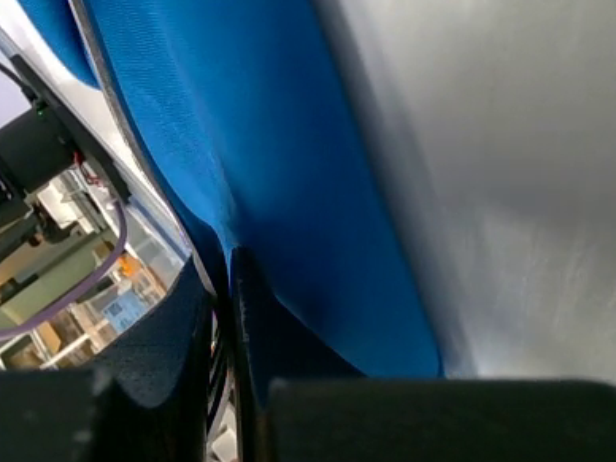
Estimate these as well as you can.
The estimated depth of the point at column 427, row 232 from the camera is 11.5 centimetres.
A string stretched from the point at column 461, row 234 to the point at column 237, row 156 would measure 3.9 centimetres.
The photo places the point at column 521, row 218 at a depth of 8.9 centimetres.
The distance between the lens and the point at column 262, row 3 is 8.7 centimetres.
